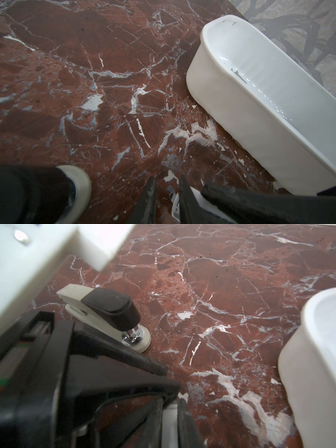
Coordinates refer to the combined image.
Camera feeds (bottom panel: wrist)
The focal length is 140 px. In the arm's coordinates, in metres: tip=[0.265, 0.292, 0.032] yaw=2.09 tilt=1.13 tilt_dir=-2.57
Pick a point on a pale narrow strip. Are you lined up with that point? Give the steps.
Pale narrow strip: at (169, 423)
Spot straight below the gripper: (166, 405)
Offset right in the picture ≈ 0.003 m
Offset up in the picture ≈ -0.010 m
Picture right, in the arm's axes = (cos(yaw), sin(yaw)) = (cos(2.09), sin(2.09)) = (-0.496, 0.868)
Picture up, in the arm's axes = (-sin(yaw), cos(yaw)) = (-0.868, -0.496)
Move = offset right * picture right + offset up * picture up = 0.003 * (-0.496, 0.868) + (-0.010) * (-0.868, -0.496) = (0.007, 0.008) m
Target = tip + move = (0.265, 0.292) + (0.007, 0.008) = (0.272, 0.300) m
Distance to move = sqrt(0.007^2 + 0.008^2) = 0.011 m
Lined up (within 0.02 m)? 0.011 < 0.02, so yes
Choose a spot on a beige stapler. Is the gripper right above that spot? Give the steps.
Beige stapler: at (104, 314)
Spot straight below the gripper: (166, 405)
Offset right in the picture ≈ -0.058 m
Offset up in the picture ≈ 0.072 m
Picture right, in the arm's axes = (cos(yaw), sin(yaw)) = (cos(2.09), sin(2.09)) = (-0.496, 0.868)
Picture up, in the arm's axes = (-sin(yaw), cos(yaw)) = (-0.868, -0.496)
Move = offset right * picture right + offset up * picture up = -0.058 * (-0.496, 0.868) + 0.072 * (-0.868, -0.496) = (-0.034, -0.086) m
Target = tip + move = (0.265, 0.292) + (-0.034, -0.086) = (0.231, 0.206) m
Distance to move = sqrt((-0.034)^2 + (-0.086)^2) = 0.092 m
Lined up (within 0.02 m)? 0.092 >= 0.02, so no
